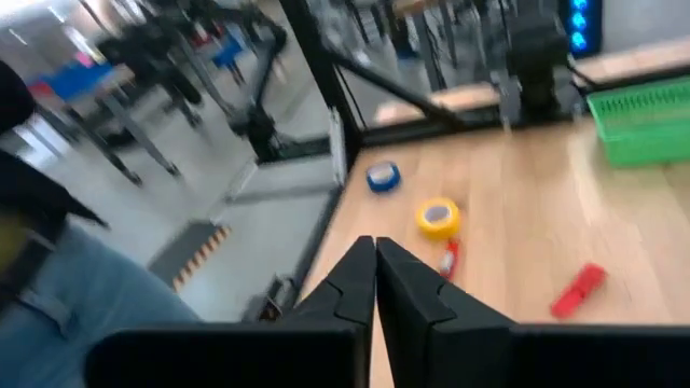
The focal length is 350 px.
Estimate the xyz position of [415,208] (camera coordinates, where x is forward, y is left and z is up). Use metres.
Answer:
(0.567, -0.116, -0.023)

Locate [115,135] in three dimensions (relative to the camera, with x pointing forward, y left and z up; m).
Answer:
(3.634, 2.391, 0.620)

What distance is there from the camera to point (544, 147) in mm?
558

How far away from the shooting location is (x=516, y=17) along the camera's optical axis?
55.7 centimetres

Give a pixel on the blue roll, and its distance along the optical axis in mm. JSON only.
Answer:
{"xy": [381, 177], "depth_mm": 627}

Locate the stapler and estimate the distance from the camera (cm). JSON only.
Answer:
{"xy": [577, 288], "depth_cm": 36.6}

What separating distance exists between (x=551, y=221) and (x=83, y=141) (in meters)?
4.659

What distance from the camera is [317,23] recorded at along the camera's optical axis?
598 mm

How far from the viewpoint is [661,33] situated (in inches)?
83.23

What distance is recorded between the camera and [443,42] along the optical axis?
2793 mm

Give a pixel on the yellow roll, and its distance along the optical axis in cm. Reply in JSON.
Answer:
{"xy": [438, 217], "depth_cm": 52.3}

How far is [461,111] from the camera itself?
2.255ft

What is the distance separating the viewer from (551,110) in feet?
1.934

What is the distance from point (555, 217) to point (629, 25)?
2756mm

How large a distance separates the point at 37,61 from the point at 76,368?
13.526 ft

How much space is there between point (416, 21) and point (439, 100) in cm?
117.3

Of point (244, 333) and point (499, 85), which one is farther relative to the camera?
point (499, 85)

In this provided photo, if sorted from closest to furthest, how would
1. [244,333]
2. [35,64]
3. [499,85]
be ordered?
[244,333] < [499,85] < [35,64]

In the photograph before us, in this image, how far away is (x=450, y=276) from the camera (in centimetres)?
44.2
